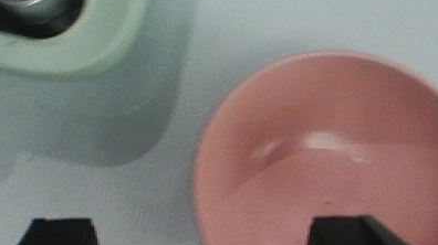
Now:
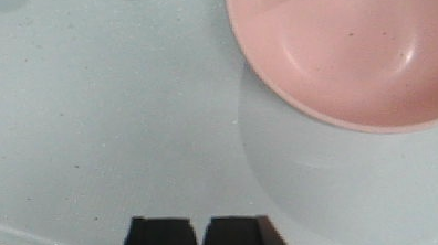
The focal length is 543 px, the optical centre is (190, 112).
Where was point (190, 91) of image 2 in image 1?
out of view
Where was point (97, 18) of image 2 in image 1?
[78, 187]
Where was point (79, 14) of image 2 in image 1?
[59, 185]
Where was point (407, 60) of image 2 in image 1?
hidden
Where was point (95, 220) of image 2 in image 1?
out of view
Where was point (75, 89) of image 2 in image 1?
out of view
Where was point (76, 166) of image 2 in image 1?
out of view
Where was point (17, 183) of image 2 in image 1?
out of view
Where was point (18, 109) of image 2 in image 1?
out of view
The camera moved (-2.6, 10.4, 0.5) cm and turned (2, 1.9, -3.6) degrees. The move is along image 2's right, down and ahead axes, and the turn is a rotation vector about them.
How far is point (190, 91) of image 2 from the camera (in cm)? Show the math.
Same point in image 1: out of view, so can't triangulate
Depth ≈ 29.5 cm
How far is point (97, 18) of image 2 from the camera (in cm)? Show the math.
Same point in image 1: (78, 187)
Lens distortion: small
With the camera's turn undone = (78, 187) rotated by (-2, -1.9, 3.6) degrees = (53, 199)
Shift in y = 199 − 18 = 181 px
Pixels from centre = 199 − 112 = 87 px
Depth = (focal length × move down − pixels from centre × move ahead) / shift = (543 × 10.4 − 87 × 0.5) / 181 = (5647.2 − 43.5) / 181 = 5603.7 / 181 = 31.0 cm
